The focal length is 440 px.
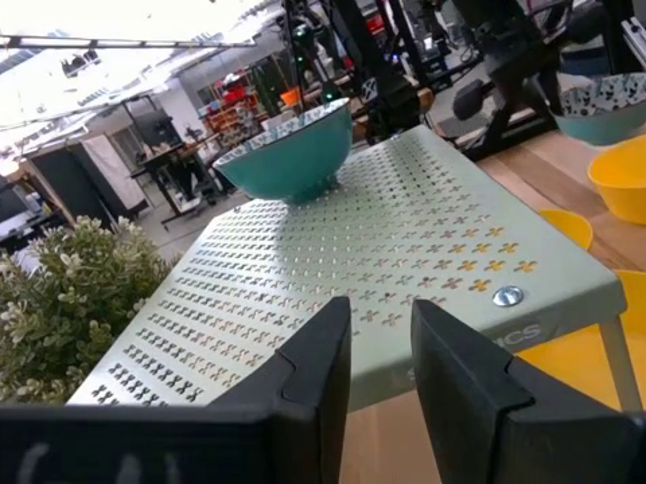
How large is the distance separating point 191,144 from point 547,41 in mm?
3871

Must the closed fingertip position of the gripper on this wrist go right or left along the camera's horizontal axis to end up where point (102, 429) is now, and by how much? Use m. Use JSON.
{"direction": "left", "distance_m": 0.035}

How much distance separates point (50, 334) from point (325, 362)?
0.319 m

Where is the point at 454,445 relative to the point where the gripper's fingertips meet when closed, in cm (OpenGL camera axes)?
(0.6, -1.6, 3.3)

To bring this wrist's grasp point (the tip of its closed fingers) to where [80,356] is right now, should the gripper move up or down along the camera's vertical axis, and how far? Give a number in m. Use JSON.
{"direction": "down", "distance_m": 0.064}

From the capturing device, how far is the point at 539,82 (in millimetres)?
512

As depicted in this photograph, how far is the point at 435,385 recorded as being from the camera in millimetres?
85

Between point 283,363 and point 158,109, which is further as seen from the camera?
point 158,109

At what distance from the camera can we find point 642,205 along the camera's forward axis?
347 mm

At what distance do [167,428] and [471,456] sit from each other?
5.3 centimetres

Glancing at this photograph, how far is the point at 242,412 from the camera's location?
0.117 feet

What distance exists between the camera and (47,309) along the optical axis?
323mm

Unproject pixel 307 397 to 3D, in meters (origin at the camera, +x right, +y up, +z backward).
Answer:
(-0.002, -0.021, -0.060)

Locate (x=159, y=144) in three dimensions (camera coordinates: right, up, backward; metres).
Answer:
(-1.482, 0.889, -4.069)

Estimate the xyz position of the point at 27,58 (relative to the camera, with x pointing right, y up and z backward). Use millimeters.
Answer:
(-2518, 1571, -3869)

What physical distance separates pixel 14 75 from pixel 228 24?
188.7 cm

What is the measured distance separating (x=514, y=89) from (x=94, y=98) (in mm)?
4402

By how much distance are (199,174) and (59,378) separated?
395.3cm

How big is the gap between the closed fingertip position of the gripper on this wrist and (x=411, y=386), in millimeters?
40

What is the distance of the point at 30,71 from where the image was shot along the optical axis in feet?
12.884

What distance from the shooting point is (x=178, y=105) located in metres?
4.199

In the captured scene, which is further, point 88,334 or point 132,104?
point 132,104

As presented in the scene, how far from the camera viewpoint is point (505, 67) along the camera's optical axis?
1.593ft

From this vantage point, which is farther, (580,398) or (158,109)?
(158,109)

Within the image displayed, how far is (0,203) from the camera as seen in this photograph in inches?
130.99

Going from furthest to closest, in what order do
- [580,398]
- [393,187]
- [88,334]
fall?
[88,334] > [393,187] > [580,398]

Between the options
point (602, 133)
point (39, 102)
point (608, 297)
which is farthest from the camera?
point (39, 102)
